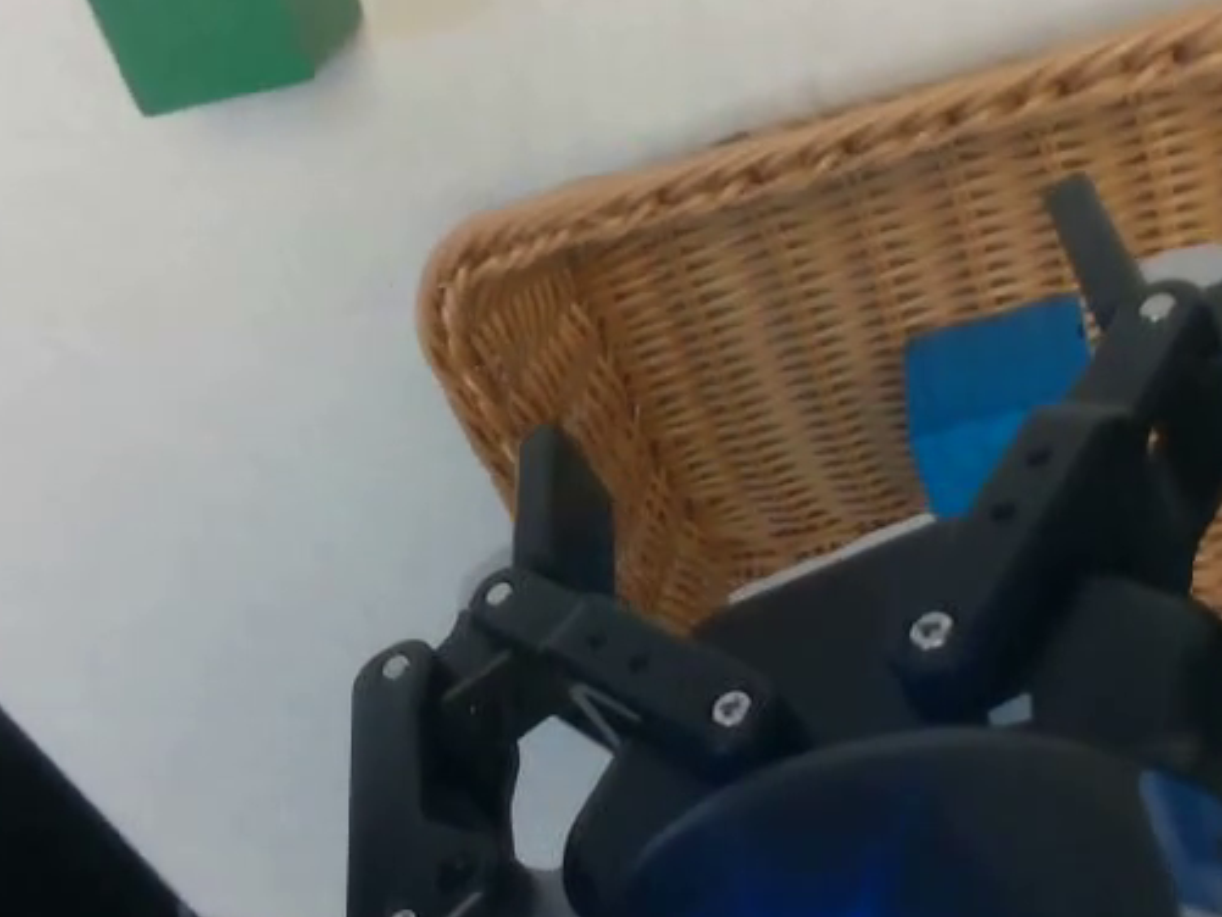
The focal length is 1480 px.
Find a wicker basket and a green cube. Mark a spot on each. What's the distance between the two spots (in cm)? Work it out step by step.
Wicker basket: pixel (711, 313), depth ≈ 44.1 cm
Green cube: pixel (206, 20), depth ≈ 36.7 cm
Gap in the image plane ≈ 14.1 cm
Depth gap = 44.1 - 36.7 = 7.4 cm
Straight-line distance = √(gap in the image plane² + depth gap²) = √(14.1² + 7.4²) = 15.9 cm
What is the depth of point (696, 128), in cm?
41.9
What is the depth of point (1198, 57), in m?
0.330
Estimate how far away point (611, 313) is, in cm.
44.4
